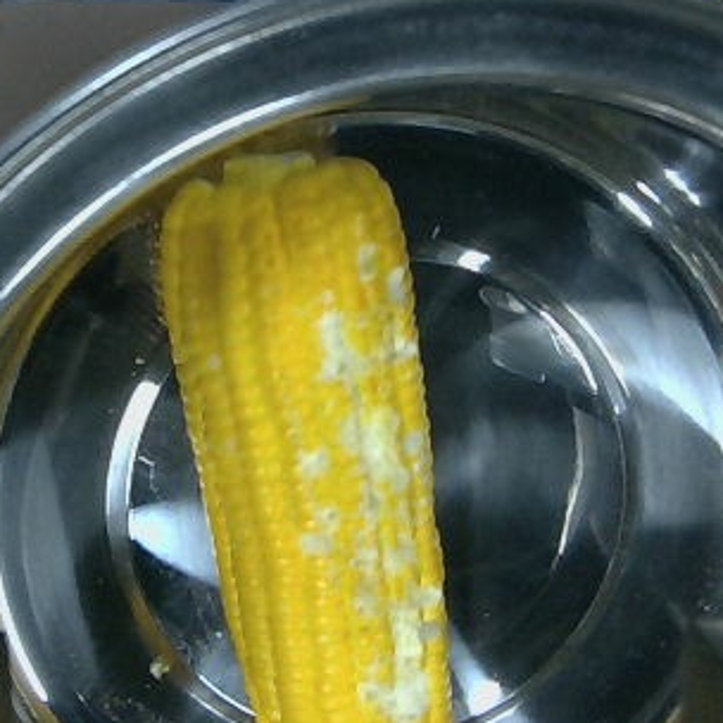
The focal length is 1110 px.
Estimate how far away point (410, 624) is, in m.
0.23
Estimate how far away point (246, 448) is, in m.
0.22
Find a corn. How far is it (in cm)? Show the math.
Location: (284, 260)
Edges: (206, 507), (432, 478)
Apparent span = sqrt((432 - 206)^2 + (507 - 478)^2) = 228 px
Actual span: about 4.7 cm
Depth = focal length * actual span / apparent span = 1110 * 4.7 / 228 = 22.9 cm
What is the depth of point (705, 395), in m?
0.27
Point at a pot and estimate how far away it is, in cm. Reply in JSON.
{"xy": [707, 248], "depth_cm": 25.2}
